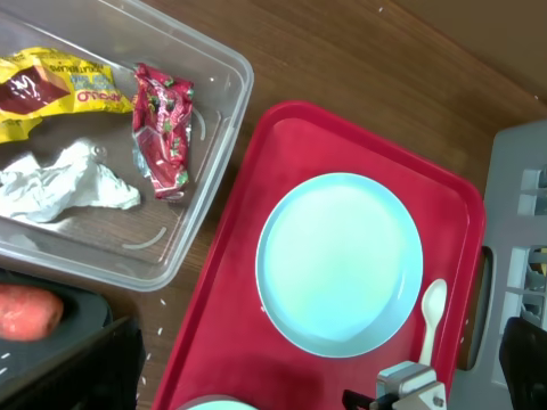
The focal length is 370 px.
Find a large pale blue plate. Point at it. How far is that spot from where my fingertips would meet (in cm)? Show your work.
Where the fingertips would meet: pixel (321, 336), depth ≈ 9.5 cm
Large pale blue plate: pixel (339, 264), depth ≈ 39.2 cm
Forward = object depth - fingertip depth = 39.2 - 9.5 = 29.7 cm
Right of the fingertips ≈ 1.6 cm
Down from the fingertips ≈ 2.9 cm
Total distance = sqrt(forward^2 + right^2 + down^2) = sqrt(29.7^2 + 1.6^2 + 2.9^2) = 29.9 cm
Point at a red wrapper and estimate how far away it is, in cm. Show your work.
Location: (163, 126)
Opposite edges: (158, 198), (165, 74)
Size in pixels = sqrt((165 - 158)^2 + (198 - 74)^2) = 124 px
Actual size ≈ 10.9 cm
Depth = focal length * actual size / size in pixels = 370 * 10.9 / 124 = 32.5 cm
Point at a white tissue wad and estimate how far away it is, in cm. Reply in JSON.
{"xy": [57, 188], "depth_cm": 29.5}
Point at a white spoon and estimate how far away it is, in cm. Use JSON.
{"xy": [430, 319], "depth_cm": 41.9}
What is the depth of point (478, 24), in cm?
45.6
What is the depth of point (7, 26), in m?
0.308
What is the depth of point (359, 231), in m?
0.405
